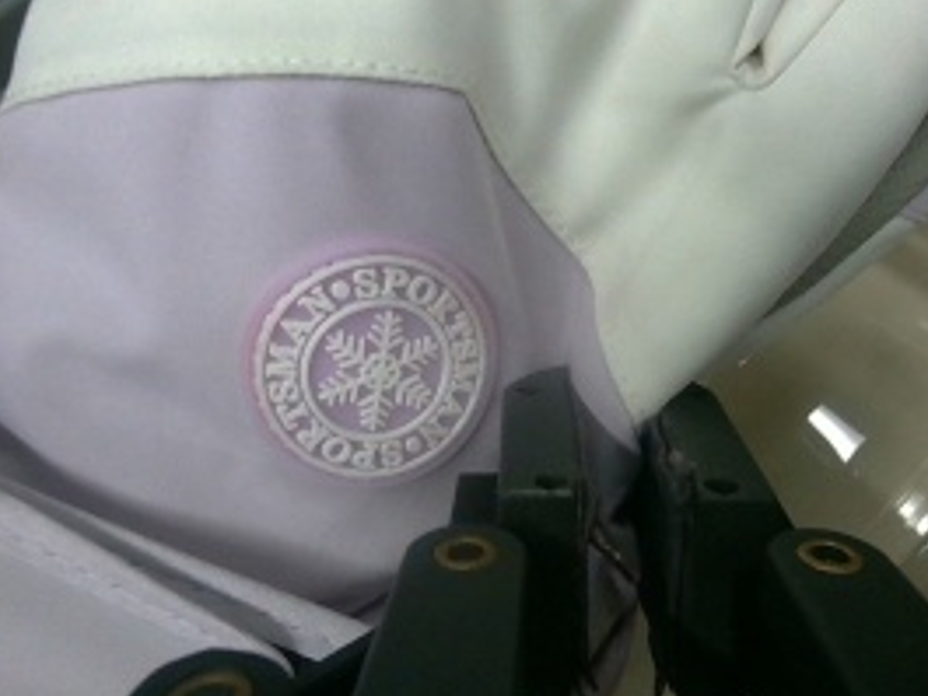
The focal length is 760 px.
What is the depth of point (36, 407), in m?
0.09
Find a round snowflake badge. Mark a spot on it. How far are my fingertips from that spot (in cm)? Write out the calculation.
Where the fingertips would meet: at (587, 445), depth ≈ 11.2 cm
Round snowflake badge: at (372, 341), depth ≈ 8.8 cm
Ahead = object depth - fingertip depth = 8.8 - 11.2 = -2.4 cm
Right of the fingertips ≈ -2.7 cm
Down from the fingertips ≈ -1.4 cm
Straight-line distance = √(ahead² + right² + down²) = √((-2.4)² + (-2.7)² + (-1.4)²) = 3.9 cm
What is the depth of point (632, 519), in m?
0.10
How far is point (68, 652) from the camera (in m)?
0.08
